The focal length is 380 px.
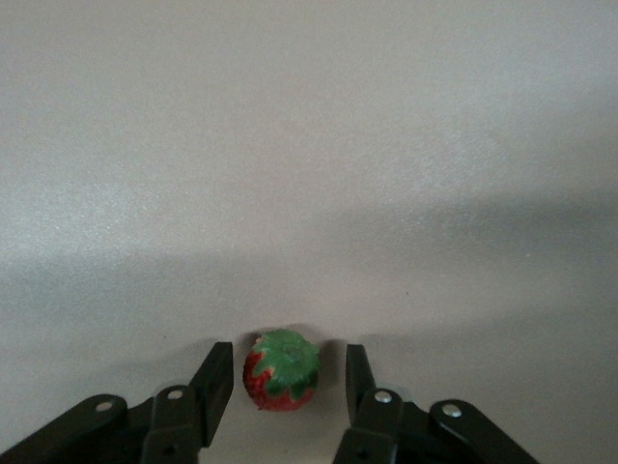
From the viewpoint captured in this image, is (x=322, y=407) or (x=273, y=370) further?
(x=322, y=407)

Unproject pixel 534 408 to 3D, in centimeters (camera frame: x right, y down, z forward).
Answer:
(9.8, 7.6, 16.4)

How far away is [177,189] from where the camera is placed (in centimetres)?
16.2

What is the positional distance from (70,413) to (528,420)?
177 mm

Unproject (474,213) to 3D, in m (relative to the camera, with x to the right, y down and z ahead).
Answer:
(0.071, -0.010, 0.162)

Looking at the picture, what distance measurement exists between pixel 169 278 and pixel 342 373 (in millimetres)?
86

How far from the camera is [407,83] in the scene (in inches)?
6.33

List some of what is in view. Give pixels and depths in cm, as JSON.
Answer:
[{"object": "strawberry", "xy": [281, 370], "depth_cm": 13.7}]

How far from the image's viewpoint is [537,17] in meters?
0.160

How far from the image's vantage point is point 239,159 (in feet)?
0.530

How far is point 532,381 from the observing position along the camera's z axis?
163 millimetres

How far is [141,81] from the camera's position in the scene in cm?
16.1

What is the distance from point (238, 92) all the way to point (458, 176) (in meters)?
0.102

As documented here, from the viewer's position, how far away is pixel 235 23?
16.0cm

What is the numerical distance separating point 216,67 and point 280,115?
35 mm

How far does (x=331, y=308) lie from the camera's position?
163 mm

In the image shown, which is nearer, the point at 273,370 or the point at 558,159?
the point at 273,370
